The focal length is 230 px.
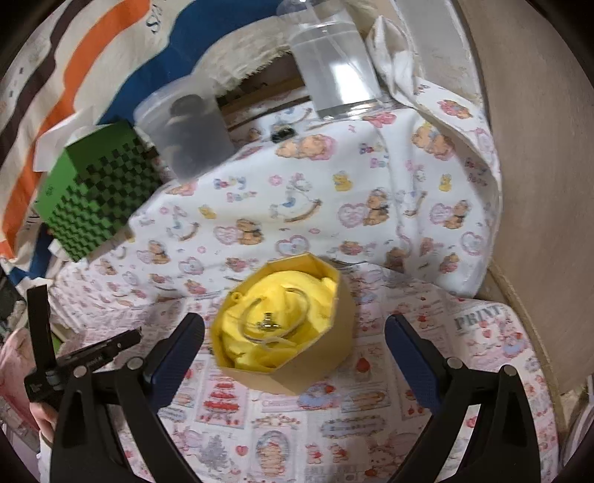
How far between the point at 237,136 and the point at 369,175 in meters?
0.181

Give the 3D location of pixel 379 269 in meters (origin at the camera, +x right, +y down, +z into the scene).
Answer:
(0.088, 0.019, 0.228)

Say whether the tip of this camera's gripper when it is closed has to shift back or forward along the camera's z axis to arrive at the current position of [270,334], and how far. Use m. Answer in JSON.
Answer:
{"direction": "forward", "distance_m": 0.051}

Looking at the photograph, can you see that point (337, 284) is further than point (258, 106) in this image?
No

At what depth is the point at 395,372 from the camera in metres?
0.141

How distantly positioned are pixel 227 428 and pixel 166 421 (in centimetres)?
7.7

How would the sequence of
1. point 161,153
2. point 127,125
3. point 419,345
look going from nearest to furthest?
point 419,345 → point 161,153 → point 127,125

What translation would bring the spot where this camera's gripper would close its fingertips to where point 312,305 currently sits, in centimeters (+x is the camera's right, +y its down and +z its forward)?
(1.3, 0.7, 5.0)

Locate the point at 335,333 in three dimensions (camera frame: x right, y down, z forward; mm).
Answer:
(26, 53, 138)

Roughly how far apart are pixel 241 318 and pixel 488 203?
276 millimetres

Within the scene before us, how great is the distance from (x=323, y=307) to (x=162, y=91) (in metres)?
0.248

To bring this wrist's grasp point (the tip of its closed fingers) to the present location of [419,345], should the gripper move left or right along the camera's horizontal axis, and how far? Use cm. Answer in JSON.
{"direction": "right", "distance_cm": 4.8}

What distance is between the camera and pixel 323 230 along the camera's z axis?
21.5 centimetres

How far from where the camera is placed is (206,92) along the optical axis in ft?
0.571

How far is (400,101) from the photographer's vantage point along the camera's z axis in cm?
14.6

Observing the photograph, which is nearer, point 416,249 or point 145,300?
point 416,249

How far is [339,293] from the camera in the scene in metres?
0.155

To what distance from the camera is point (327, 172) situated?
17.8 cm

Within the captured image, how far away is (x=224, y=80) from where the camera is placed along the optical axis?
18.4cm

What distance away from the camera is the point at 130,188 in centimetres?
23.7

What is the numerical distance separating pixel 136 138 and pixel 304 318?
1.114ft

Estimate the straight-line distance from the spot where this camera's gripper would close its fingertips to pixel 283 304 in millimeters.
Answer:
75

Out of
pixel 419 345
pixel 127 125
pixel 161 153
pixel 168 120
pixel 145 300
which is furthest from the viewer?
pixel 145 300

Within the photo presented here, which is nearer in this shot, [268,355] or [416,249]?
[268,355]

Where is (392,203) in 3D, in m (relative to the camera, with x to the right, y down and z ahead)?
(0.091, -0.044, 0.196)

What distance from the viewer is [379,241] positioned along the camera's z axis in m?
0.224

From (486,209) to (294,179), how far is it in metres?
0.203
